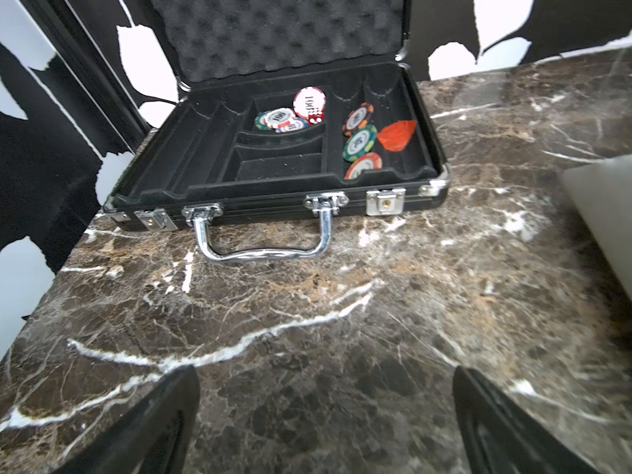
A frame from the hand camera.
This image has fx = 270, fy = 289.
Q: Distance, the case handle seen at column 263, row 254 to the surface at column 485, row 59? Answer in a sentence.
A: The distance is about 419 mm.
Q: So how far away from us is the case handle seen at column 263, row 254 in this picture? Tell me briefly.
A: 211 mm, roughly.
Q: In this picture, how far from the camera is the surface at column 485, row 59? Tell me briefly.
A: Close to 374 mm.
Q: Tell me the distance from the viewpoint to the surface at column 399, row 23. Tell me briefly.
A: Close to 298 mm.
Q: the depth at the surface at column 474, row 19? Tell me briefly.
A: Around 339 mm.
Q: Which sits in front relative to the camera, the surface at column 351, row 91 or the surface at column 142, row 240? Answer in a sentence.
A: The closer one is the surface at column 142, row 240.
